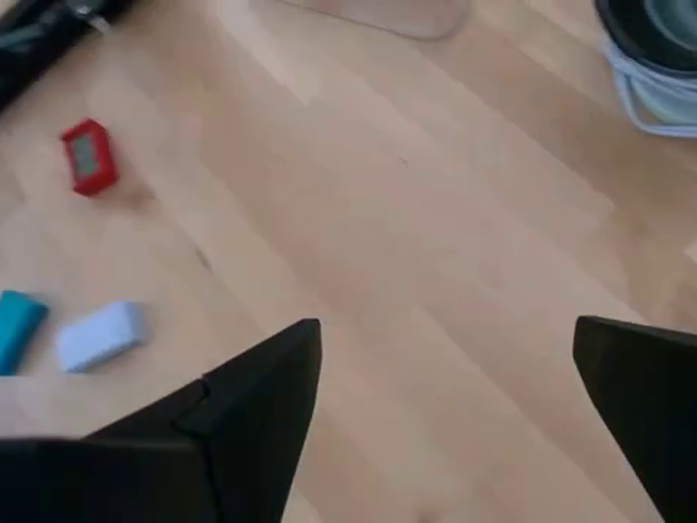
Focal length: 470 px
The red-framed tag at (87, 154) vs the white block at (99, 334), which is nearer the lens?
Going with the white block.
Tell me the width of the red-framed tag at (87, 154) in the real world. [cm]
About 4.0 cm across.
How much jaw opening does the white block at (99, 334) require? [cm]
4.0 cm, roughly.
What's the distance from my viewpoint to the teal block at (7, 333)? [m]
About 0.372 m from the camera.
